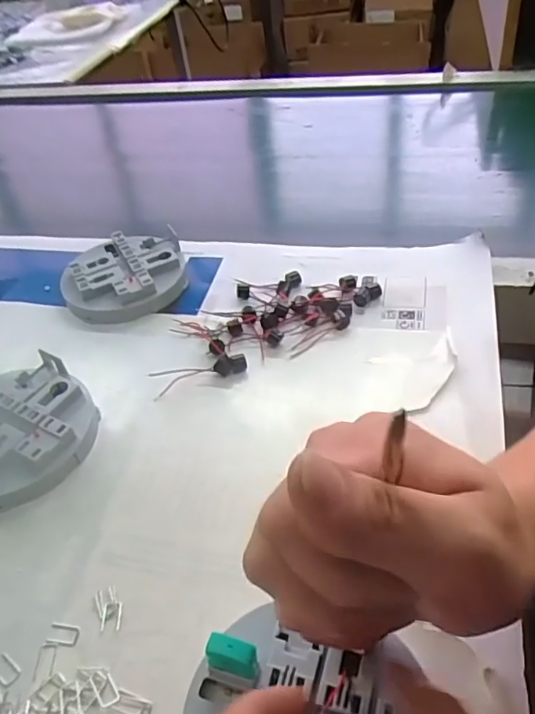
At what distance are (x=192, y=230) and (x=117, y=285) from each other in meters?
0.717

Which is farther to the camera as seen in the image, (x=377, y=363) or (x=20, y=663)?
(x=377, y=363)

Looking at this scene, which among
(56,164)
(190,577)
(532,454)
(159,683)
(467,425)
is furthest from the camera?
(56,164)

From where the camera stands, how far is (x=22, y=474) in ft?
1.077

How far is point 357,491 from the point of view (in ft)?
0.499

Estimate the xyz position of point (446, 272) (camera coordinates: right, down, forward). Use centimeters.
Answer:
(14.0, -6.6, 44.5)

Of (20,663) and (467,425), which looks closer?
(20,663)

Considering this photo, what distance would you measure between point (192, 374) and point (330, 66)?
199.6 centimetres

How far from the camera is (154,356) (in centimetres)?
41.6

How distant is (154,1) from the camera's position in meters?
1.266

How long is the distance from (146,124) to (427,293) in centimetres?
62.8

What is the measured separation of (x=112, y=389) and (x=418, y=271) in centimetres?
25.3

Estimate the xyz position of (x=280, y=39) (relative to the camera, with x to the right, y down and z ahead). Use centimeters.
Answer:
(5.1, -125.4, 225.1)

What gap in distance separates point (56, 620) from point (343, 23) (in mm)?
2379

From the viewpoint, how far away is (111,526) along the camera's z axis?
0.319m

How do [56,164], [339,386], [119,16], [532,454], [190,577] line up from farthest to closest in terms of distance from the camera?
[119,16]
[56,164]
[339,386]
[190,577]
[532,454]

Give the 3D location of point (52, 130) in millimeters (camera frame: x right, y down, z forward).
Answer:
(-356, -374, 942)

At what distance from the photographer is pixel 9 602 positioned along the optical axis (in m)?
0.294

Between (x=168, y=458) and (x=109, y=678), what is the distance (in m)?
0.123

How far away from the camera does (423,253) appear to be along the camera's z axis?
1.532ft

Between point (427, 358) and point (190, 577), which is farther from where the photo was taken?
point (427, 358)

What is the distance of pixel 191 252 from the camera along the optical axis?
513mm

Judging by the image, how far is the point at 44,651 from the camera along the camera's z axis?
27.5 cm
